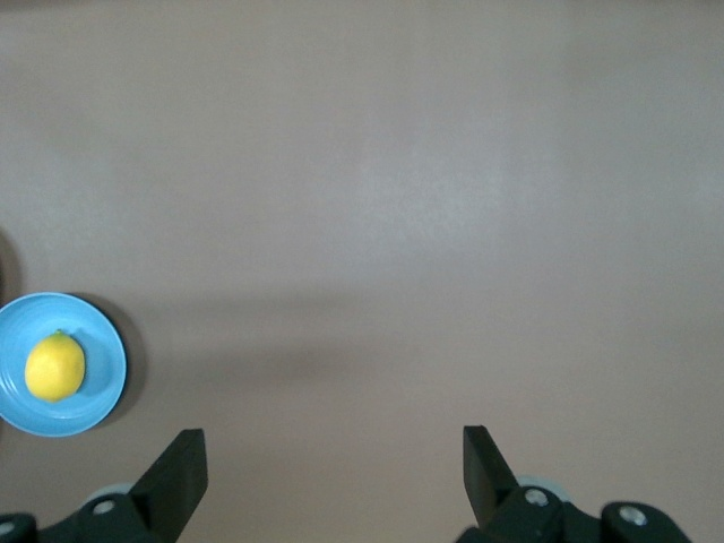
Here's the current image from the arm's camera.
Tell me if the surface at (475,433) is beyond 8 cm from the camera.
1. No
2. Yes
2. Yes
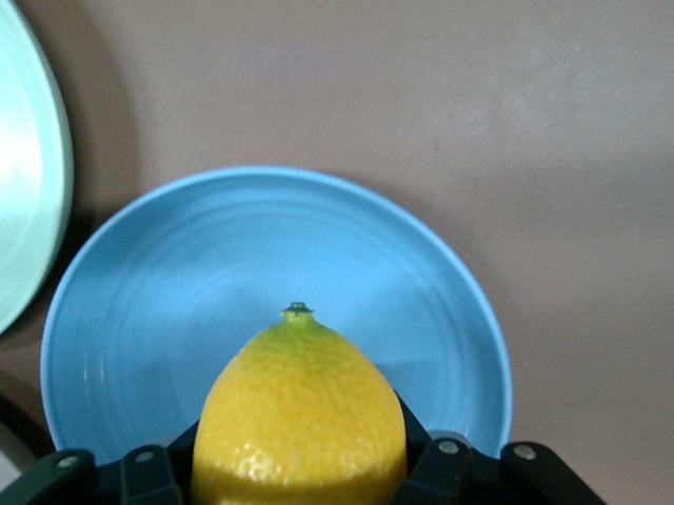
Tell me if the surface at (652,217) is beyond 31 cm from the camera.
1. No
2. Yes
1. No
